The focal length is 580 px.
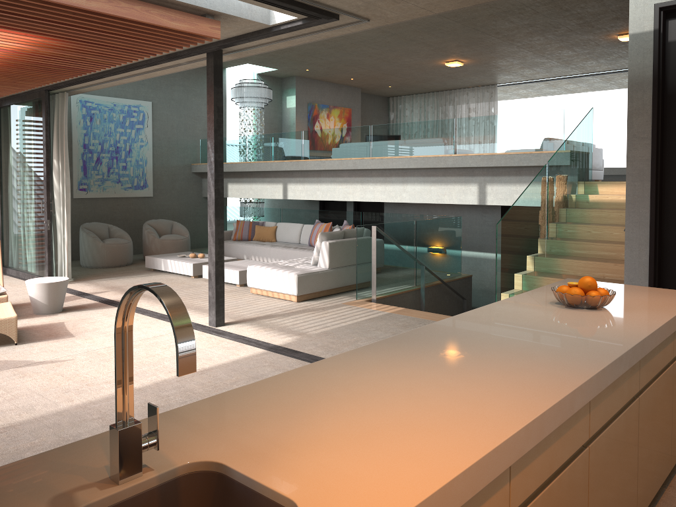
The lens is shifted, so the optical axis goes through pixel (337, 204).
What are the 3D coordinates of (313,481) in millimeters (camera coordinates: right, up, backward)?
(-54, -600, -1263)

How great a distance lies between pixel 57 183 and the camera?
9.12 metres

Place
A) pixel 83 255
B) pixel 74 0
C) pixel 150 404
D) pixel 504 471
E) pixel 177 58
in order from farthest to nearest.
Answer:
1. pixel 83 255
2. pixel 177 58
3. pixel 74 0
4. pixel 504 471
5. pixel 150 404

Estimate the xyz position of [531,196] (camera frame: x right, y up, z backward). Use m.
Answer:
(2.19, 0.09, -6.60)

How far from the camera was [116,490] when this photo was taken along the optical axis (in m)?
1.23

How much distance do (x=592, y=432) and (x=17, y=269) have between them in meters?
9.70

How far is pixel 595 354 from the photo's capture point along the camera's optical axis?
2.19 m

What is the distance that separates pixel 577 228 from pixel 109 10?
560 centimetres

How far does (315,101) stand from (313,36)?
1017 cm

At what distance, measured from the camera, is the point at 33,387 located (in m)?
4.45

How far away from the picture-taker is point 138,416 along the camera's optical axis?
3.90 meters

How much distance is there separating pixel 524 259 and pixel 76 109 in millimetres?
9045

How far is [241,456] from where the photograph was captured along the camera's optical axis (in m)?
1.38

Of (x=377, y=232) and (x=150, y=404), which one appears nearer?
(x=150, y=404)

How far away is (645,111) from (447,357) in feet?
11.8

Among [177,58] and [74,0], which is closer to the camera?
[74,0]

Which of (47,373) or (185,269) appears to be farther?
(185,269)

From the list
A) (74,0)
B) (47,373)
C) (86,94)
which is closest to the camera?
(74,0)

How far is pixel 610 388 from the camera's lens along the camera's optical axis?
2155 millimetres

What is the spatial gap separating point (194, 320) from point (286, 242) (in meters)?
4.65

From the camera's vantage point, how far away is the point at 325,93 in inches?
630

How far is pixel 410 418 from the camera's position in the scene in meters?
1.60

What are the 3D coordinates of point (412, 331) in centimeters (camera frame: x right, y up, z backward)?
(33, -55, -254)
